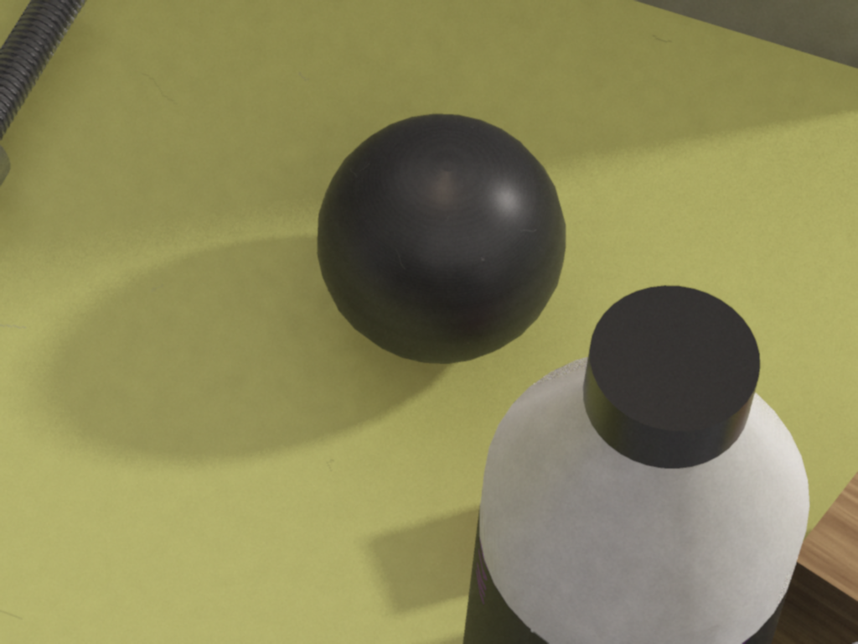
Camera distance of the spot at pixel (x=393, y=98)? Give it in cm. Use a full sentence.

The estimated depth of the spot at pixel (x=393, y=98) from the camera is 75.0 cm.

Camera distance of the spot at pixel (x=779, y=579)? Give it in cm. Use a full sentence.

The estimated depth of the spot at pixel (x=779, y=579) from the camera is 56.2 cm.

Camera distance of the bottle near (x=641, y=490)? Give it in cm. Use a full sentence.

The estimated depth of the bottle near (x=641, y=490) from the camera is 54.1 cm.

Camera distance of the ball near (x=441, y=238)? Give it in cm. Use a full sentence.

The estimated depth of the ball near (x=441, y=238) from the camera is 66.5 cm.

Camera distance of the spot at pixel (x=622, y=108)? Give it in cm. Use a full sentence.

The estimated depth of the spot at pixel (x=622, y=108) from the camera is 75.1 cm.

